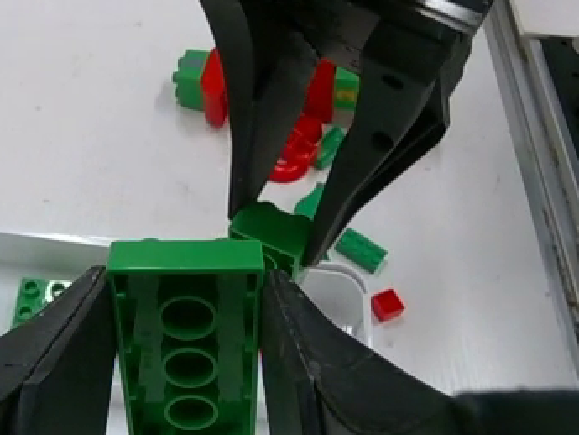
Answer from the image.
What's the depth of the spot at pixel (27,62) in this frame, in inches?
Estimated at 20in.

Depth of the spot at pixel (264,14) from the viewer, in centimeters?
Maybe 21cm.

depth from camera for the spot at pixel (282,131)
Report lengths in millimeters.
About 274mm from the camera.

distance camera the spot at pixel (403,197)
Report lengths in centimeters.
I'd estimate 49cm.

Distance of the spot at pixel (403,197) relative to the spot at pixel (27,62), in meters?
The distance is about 0.31m.

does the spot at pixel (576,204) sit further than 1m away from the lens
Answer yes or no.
no

